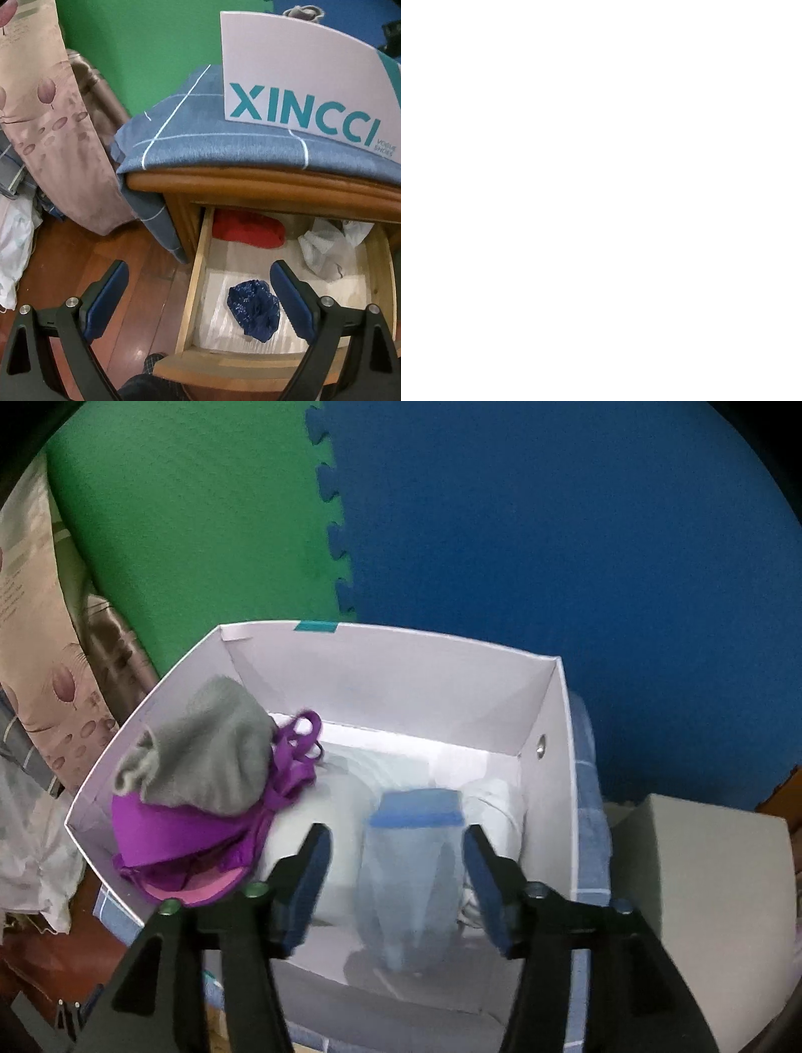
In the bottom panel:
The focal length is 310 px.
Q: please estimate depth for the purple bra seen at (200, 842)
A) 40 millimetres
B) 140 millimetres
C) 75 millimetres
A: B
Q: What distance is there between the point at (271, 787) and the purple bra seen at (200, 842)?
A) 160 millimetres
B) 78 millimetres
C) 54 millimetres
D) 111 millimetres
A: C
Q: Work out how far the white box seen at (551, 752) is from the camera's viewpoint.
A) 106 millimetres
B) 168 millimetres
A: B
